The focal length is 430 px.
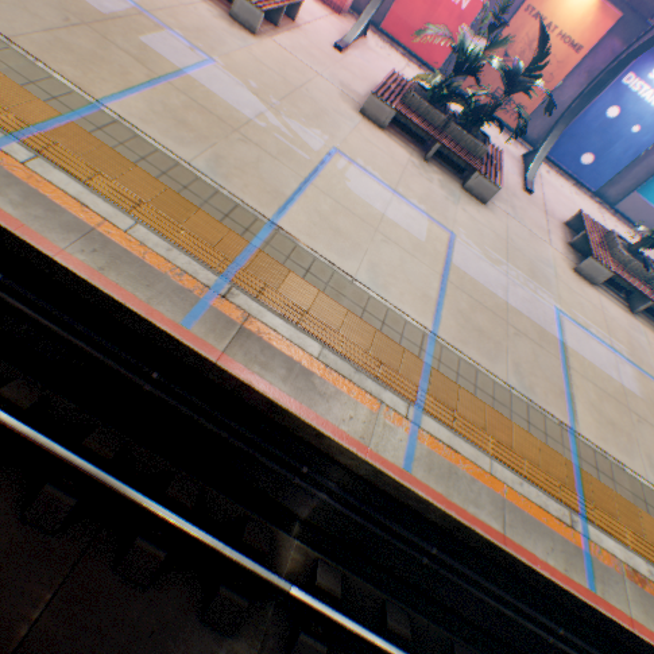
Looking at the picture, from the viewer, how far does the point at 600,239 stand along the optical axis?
11855 millimetres

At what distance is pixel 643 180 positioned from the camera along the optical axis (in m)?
15.3

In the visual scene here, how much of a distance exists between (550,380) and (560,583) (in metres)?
3.31

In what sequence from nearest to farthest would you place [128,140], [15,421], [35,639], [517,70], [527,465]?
[35,639]
[15,421]
[128,140]
[527,465]
[517,70]

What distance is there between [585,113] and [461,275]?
10.9 meters

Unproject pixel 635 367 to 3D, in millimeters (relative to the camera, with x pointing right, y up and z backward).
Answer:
(6898, -852, -9769)

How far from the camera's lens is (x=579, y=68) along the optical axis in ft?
44.8

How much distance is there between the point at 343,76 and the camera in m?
11.0

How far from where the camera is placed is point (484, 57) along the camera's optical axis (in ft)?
30.4

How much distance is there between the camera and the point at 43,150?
5.05 meters

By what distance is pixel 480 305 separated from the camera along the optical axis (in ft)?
26.2

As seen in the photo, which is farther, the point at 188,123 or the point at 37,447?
the point at 188,123

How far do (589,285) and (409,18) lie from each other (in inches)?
424

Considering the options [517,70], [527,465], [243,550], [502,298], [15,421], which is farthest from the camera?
[517,70]

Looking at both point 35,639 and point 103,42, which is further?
point 103,42

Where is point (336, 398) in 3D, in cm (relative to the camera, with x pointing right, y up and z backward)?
(12, -83, -528)

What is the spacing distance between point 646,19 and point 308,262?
14403 millimetres

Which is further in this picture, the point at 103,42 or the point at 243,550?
the point at 103,42

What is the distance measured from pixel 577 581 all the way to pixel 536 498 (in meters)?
0.97

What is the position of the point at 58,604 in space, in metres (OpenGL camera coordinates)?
(-2.40, -2.46, -4.12)

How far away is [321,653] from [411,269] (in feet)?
17.7

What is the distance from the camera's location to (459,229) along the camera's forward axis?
9276 mm

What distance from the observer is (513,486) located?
234 inches
